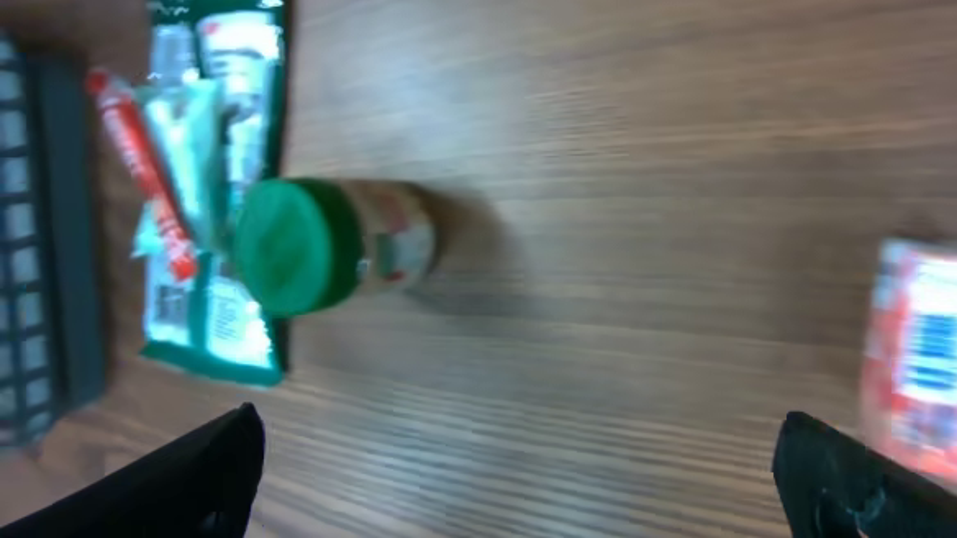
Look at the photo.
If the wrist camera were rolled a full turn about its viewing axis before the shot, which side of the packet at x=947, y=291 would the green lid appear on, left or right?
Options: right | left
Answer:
left
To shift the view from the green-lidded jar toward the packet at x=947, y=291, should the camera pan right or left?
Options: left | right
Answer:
right
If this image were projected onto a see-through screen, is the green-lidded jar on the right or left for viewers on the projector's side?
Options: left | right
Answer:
left
